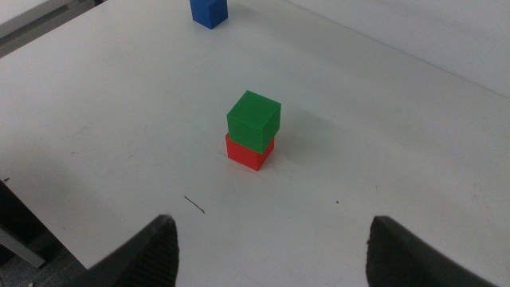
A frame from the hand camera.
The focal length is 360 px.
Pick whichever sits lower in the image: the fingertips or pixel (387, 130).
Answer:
the fingertips
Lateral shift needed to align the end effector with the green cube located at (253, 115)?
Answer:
0.8 centimetres to the left
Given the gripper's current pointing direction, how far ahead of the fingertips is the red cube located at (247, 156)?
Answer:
35.9 centimetres
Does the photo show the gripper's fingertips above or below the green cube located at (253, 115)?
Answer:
below
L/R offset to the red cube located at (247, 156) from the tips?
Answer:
1.7 centimetres to the left
